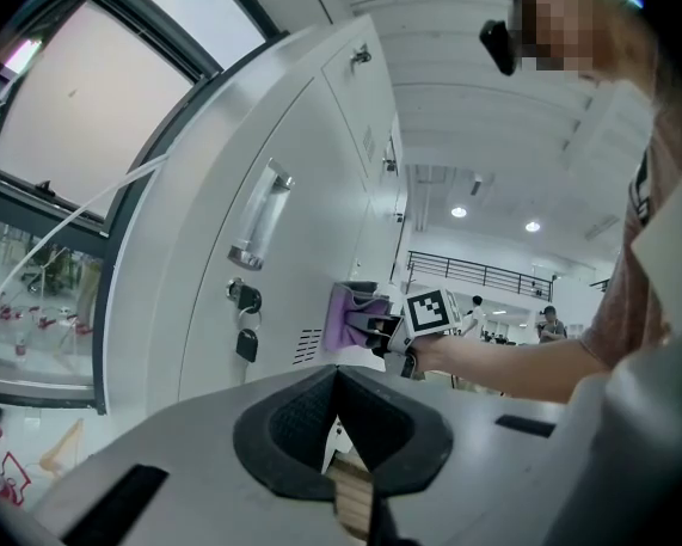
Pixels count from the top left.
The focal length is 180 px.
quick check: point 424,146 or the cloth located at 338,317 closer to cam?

Looks like the cloth located at 338,317.

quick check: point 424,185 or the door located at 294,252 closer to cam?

Looks like the door located at 294,252.

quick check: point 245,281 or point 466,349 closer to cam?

Looks like point 245,281.

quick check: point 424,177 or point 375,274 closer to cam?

Looks like point 375,274.

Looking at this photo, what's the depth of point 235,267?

Roughly 14.5 cm.

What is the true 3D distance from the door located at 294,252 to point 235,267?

Best guess: 8.2 cm.

